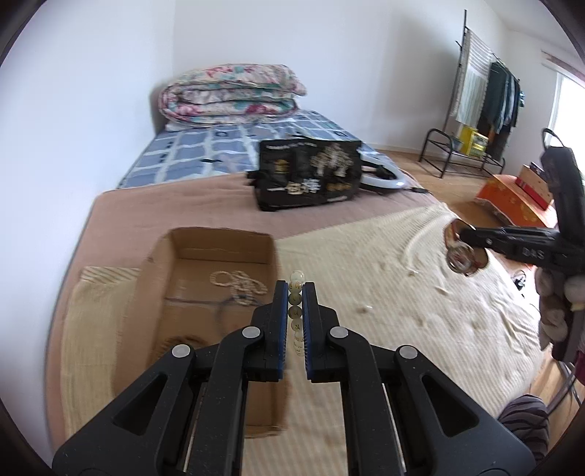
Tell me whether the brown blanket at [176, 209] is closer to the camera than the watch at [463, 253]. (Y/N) N
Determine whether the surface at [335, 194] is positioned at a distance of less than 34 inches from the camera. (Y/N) Y
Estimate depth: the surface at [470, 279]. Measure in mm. ~358 millimeters
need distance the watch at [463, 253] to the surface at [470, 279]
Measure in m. ~0.301 meters
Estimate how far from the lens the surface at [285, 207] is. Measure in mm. ~482 millimeters
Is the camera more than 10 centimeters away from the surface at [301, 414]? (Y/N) Y
